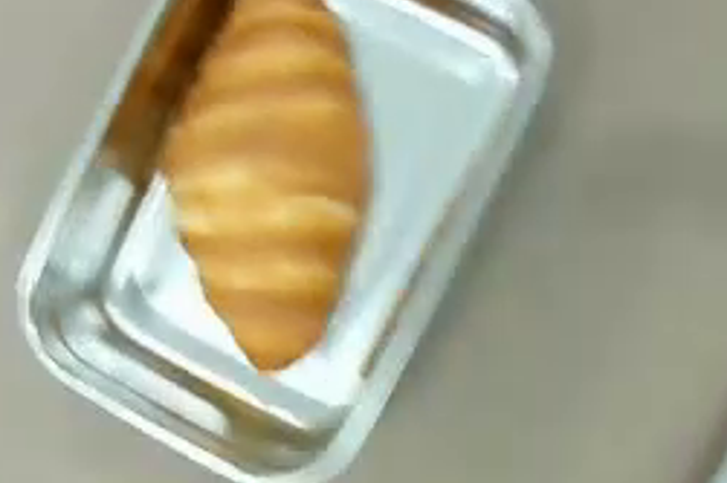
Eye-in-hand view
**Question:** Please tell me how long the pastry located at [265, 157] is. Give it in centimeters. Digits only.
**Answer:** 12.3

**Question:** To grasp the pastry located at [265, 157], what opening width is needed? Give it in centimeters. Digits only.
**Answer:** 7.0

**Question:** What is the distance between the camera and the pastry located at [265, 157]? Give it in centimeters. Digits only.
**Answer:** 34.4

**Question:** What is the true 3D distance from the pastry located at [265, 157] to the tray located at [450, 47]? Give it in centimeters. Digits only.
**Answer:** 8.2

**Question:** Please tell me the depth of the tray located at [450, 47] as seen from the camera. Give it in centimeters. Digits only.
**Answer:** 37.7

